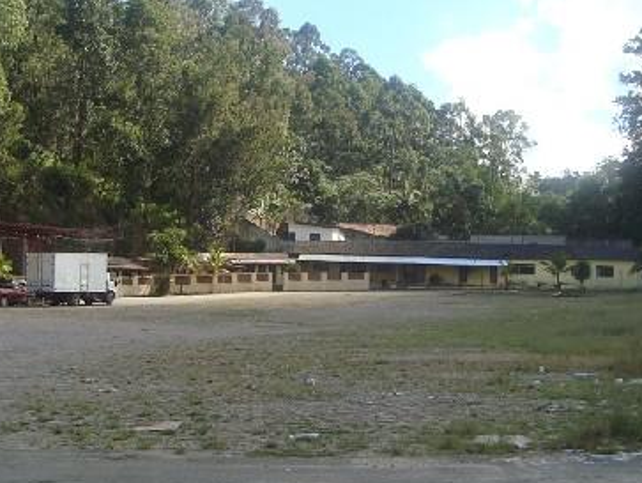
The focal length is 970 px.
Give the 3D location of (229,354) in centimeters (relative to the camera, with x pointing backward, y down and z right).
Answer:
(-2090, 245, -199)

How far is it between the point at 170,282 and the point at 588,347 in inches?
1678

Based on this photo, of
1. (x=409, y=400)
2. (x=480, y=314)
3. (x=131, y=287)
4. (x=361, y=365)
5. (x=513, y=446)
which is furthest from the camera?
(x=131, y=287)

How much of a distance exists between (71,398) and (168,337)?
42.6 ft

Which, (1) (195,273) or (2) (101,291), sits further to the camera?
(1) (195,273)

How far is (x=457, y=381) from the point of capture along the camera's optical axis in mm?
15489

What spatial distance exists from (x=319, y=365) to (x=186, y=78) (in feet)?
157

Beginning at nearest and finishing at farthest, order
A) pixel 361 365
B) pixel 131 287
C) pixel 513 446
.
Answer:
pixel 513 446 < pixel 361 365 < pixel 131 287

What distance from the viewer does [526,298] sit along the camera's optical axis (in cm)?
6045

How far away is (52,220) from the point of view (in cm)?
6182

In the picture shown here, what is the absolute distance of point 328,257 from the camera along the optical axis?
79.7 meters

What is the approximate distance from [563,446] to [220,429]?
12.1 ft

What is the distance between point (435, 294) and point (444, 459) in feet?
184

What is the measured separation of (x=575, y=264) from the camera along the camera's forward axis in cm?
8068

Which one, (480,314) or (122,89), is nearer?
(480,314)

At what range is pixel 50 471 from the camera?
801 centimetres

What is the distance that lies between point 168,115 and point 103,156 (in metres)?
4.99

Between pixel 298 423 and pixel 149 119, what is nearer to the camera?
pixel 298 423

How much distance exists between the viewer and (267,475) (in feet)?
26.0

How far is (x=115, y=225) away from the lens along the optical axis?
63.0 meters

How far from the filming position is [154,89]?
62.5 m

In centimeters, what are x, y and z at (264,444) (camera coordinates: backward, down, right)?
(-963, 202, -56)

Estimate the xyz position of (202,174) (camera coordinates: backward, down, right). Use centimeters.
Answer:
(-6447, -447, -790)
